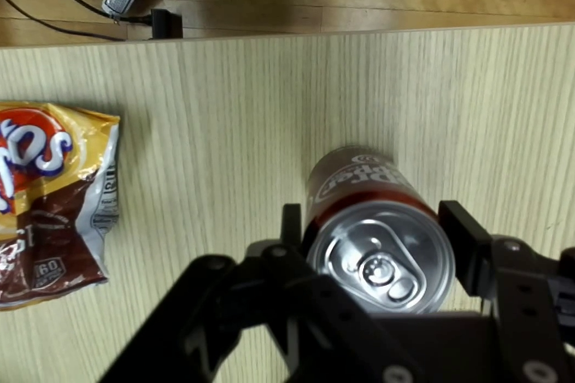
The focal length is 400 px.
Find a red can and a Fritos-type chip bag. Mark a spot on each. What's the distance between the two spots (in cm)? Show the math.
Red can: pixel (375, 239), depth ≈ 14.5 cm
Fritos-type chip bag: pixel (30, 149), depth ≈ 22.3 cm
Difference across the image ≈ 18.2 cm
Depth difference = 22.3 - 14.5 = 7.8 cm
Straight-line distance = √(difference across the image² + depth difference²) = √(18.2² + 7.8²) = 19.8 cm
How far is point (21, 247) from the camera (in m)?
0.20
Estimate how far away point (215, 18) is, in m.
0.91
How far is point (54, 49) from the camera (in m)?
0.23
